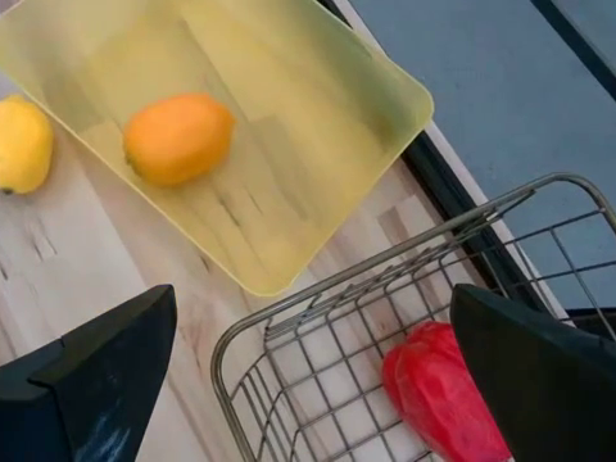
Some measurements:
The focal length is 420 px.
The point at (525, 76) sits 148.8 cm from the camera.
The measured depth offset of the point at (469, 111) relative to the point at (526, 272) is 107.1 cm.
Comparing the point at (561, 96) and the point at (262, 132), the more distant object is the point at (561, 96).
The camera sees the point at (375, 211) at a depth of 34.0 cm.
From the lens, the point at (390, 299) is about 32.5 cm away.
